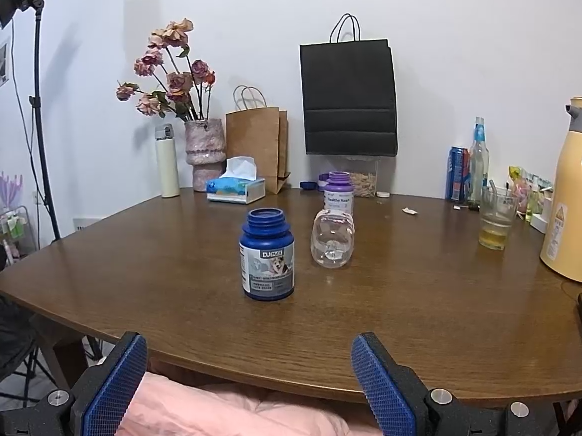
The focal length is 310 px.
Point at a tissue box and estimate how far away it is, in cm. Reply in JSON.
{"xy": [225, 189], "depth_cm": 80.5}
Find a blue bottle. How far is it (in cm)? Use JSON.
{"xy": [267, 241], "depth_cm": 33.5}
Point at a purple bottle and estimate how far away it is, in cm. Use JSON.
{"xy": [338, 191], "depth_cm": 59.5}
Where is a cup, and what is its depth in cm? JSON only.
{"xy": [499, 203], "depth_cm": 41.9}
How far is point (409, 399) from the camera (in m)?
0.069
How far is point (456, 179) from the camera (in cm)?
73.4
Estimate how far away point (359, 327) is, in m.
0.296
